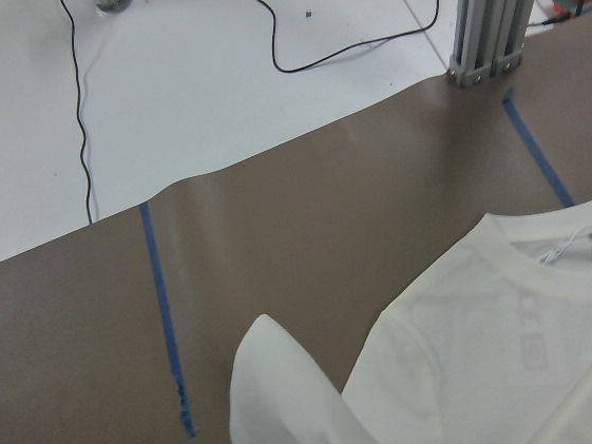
**Question:** How far do you reckon the spot at (541, 79) is from the spot at (178, 34)?
1) 55.5 cm 2) 39.0 cm
**Answer:** 1

**Question:** Need depth of the spot at (195, 405) from the camera.
1) 45.7 cm 2) 216.4 cm 3) 99.5 cm 4) 21.0 cm
**Answer:** 1

**Question:** Of the spot at (541, 79) and the spot at (178, 34), which is a longer way from the camera?
1) the spot at (178, 34) 2) the spot at (541, 79)
**Answer:** 1

**Question:** For the spot at (231, 12) and the spot at (571, 358), whose distance to the camera is larger?
1) the spot at (571, 358) 2) the spot at (231, 12)
**Answer:** 2

**Question:** What's the distance from my viewpoint to the spot at (538, 210)?
1) 18.5 cm 2) 71.2 cm 3) 29.0 cm 4) 45.5 cm
**Answer:** 4

**Question:** Quick one: depth of the spot at (359, 198)?
1) 24.7 cm 2) 35.2 cm 3) 17.3 cm 4) 50.1 cm
**Answer:** 4

